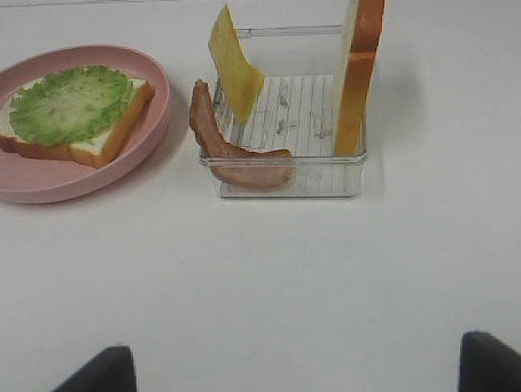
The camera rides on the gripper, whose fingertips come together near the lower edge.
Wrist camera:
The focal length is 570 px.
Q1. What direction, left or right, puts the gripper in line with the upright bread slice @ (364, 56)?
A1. right

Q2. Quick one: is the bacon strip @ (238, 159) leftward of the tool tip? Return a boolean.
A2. true

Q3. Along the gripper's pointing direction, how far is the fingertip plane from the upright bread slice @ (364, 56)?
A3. 33.9 centimetres

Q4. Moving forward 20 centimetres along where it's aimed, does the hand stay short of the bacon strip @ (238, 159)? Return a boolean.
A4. true

